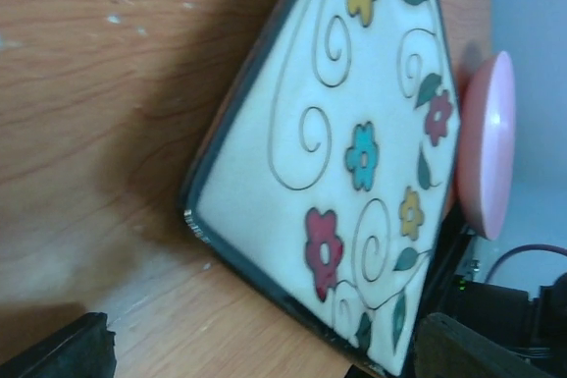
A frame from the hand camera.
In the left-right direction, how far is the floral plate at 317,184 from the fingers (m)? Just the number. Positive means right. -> +0.022
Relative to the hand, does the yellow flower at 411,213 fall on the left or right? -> right
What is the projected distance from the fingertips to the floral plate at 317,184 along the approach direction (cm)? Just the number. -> 7.4
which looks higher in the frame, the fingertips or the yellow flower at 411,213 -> The yellow flower at 411,213.
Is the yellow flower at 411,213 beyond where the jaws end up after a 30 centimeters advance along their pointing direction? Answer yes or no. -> No.
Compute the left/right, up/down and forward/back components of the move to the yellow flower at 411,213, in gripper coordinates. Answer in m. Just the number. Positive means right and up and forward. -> +0.096, -0.041, +0.152
